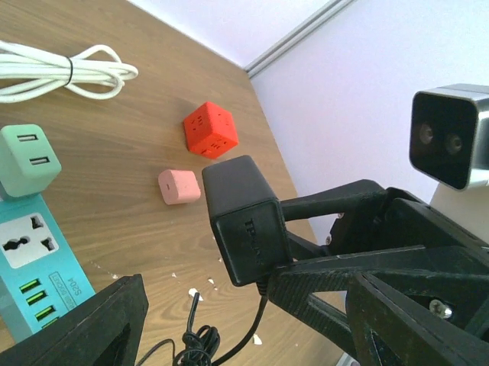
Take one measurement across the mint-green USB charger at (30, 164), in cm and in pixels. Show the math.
Physical size ≈ 4.9 cm
Edge pixels: (30, 124), (30, 194)
Size in the image = 194 - 124 = 70 px
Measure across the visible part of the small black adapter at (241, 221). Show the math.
Physical size ≈ 2.5 cm
Edge pixels: (213, 230), (280, 209)
Size in the image = sqrt((280 - 213)^2 + (230 - 209)^2) = 70 px
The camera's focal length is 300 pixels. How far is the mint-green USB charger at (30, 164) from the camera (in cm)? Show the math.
Distance from the camera = focal length * physical size / size in the image = 300 * 4.9 / 70 = 21.0 cm
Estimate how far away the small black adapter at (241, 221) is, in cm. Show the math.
Distance from the camera = focal length * physical size / size in the image = 300 * 2.5 / 70 = 10.7 cm
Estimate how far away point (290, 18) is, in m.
0.729
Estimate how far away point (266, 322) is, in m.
0.436
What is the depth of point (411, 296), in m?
0.116
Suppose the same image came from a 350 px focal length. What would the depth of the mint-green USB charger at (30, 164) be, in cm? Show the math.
Distance from the camera = focal length * physical size / size in the image = 350 * 4.9 / 70 = 24.5 cm
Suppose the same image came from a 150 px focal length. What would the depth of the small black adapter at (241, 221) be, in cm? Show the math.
Distance from the camera = focal length * physical size / size in the image = 150 * 2.5 / 70 = 5.4 cm
